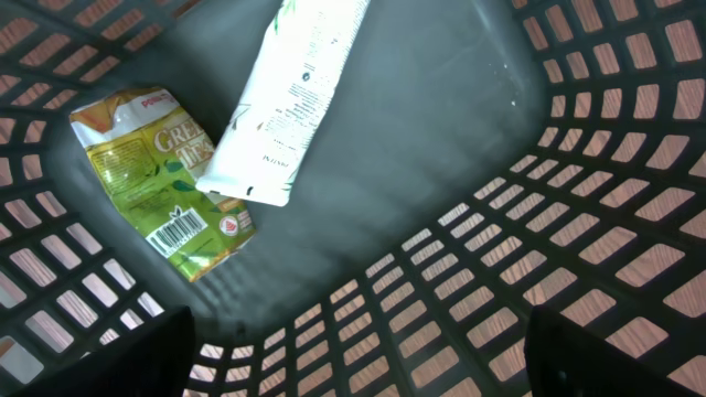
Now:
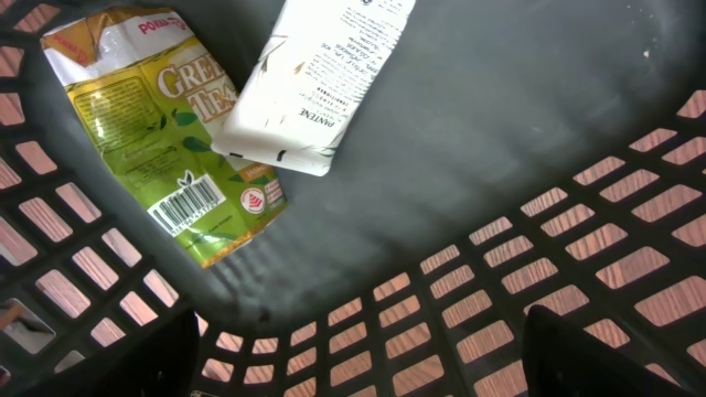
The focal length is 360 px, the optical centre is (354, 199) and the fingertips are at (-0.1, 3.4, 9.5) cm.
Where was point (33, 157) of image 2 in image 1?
[48, 203]
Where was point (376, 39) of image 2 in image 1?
[314, 104]
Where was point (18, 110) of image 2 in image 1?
[38, 168]
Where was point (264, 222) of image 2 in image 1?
[238, 242]
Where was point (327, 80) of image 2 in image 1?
[281, 134]
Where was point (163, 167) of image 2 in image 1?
[158, 204]
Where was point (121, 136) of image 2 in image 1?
[126, 182]
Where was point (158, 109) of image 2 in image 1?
[153, 161]
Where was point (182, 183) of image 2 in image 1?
[173, 215]
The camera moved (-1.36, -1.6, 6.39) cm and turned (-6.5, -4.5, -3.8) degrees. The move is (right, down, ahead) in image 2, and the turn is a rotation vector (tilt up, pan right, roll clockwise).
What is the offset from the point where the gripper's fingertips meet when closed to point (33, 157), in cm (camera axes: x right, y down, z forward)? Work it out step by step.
In image 1: (48, 203)
Lens distortion: small
Without the rotation = (48, 203) rotated by (6.5, 4.5, 3.8) degrees = (93, 145)
Disparity in x = 93 − 33 = 60 px
Pixels from centre = 93 − 354 = -261 px
Depth = (focal length × move right − pixels from centre × move ahead) ÷ disparity = (360 × (-1.36) − (-261) × 6.39) ÷ 60 = (-489.6 − (-1667.79)) ÷ 60 = 1178.19 ÷ 60 = 19.6 cm
Right of the camera ≈ -17.7 cm
Down from the camera ≈ -2.4 cm
Offset = (right, down, depth) − fingertips = (-17.7, -2.4, 19.6) − (-0.1, 3.4, 9.5) = (-17.6, -5.8, 10.1) cm
Between the fingers? no
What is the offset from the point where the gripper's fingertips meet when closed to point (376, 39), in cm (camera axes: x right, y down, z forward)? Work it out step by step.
In image 1: (314, 104)
Lens distortion: small
Without the rotation = (314, 104) rotated by (6.5, 4.5, 3.8) degrees = (349, 58)
Disparity in x = 349 − 376 = -27 px
Pixels from centre = 349 − 354 = -5 px
Depth = (focal length × move right − pixels from centre × move ahead) ÷ disparity = (360 × (-1.36) − (-5) × 6.39) ÷ (-27) = (-489.6 − (-31.95)) ÷ (-27) = -457.65 ÷ (-27) = 16.9 cm
Right of the camera ≈ 1.1 cm
Down from the camera ≈ -7.7 cm
Offset = (right, down, depth) − fingertips = (1.1, -7.7, 16.9) − (-0.1, 3.4, 9.5) = (1.2, -11.1, 7.4) cm
Between the fingers? no
